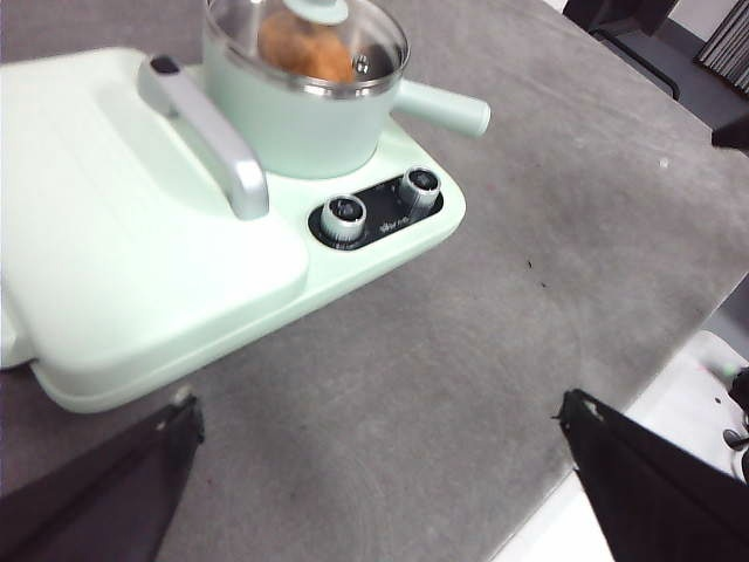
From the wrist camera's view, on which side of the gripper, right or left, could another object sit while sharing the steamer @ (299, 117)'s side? left
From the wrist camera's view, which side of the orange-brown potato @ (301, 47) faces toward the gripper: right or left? right
